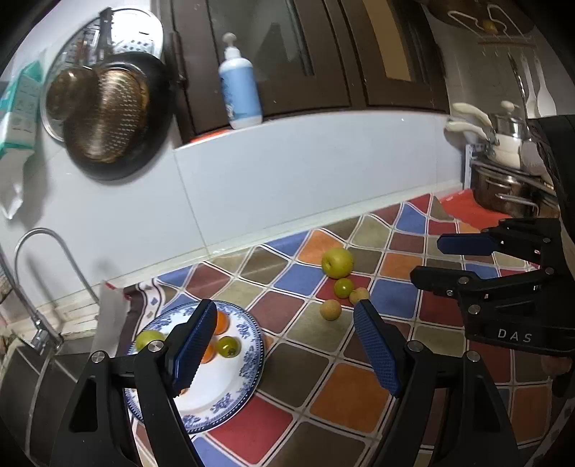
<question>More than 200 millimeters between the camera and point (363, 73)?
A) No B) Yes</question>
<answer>B</answer>
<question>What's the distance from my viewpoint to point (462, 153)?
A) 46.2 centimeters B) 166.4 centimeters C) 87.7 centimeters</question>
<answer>A</answer>
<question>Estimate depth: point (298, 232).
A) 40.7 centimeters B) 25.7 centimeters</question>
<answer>A</answer>
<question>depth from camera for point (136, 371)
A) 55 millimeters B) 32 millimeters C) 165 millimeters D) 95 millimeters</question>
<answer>A</answer>
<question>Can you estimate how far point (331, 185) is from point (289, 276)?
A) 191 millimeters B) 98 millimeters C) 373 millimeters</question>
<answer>A</answer>
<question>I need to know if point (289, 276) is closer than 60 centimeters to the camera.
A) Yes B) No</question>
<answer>A</answer>
